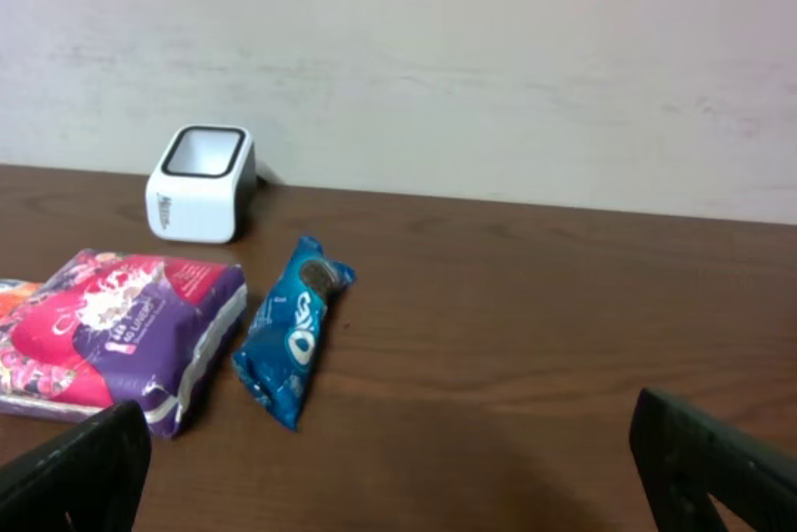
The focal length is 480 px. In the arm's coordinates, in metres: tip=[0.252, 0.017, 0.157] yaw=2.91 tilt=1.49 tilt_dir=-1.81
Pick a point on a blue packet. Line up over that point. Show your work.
Blue packet: pixel (275, 356)
Where the gripper would land: below the picture
Offset right in the picture ≈ -0.063 m
Offset up in the picture ≈ 0.168 m
Picture right, in the arm's axes = (cos(yaw), sin(yaw)) = (cos(2.91), sin(2.91)) = (-0.973, 0.230)
Picture up, in the arm's axes = (-sin(yaw), cos(yaw)) = (-0.230, -0.973)
Move = offset right · picture right + offset up · picture up = -0.063 · (-0.973, 0.230) + 0.168 · (-0.230, -0.973) = (0.023, -0.178) m
Target = tip + move = (0.252, 0.017) + (0.023, -0.178) = (0.275, -0.161) m
Distance to move = √(0.023² + (-0.178)²) = 0.179 m
Lined up to begin with (within 0.02 m)? 0.179 ≥ 0.02, so no
